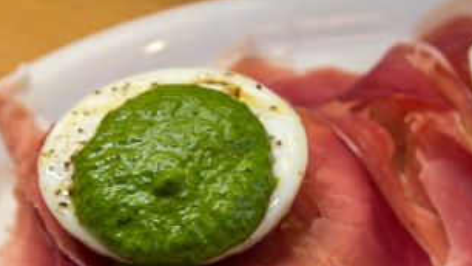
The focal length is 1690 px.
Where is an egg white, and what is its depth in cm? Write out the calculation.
Location: (139, 84)
Edge pixels: (40, 152), (306, 136)
Size in the image = √((306 - 40)² + (152 - 136)²) = 266 px
Physical size ≈ 5.9 cm
Depth = focal length · physical size / size in the image = 1690 · 5.9 / 266 = 37.5 cm
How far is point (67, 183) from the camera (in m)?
0.37
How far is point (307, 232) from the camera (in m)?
0.38
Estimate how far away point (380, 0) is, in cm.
46.8
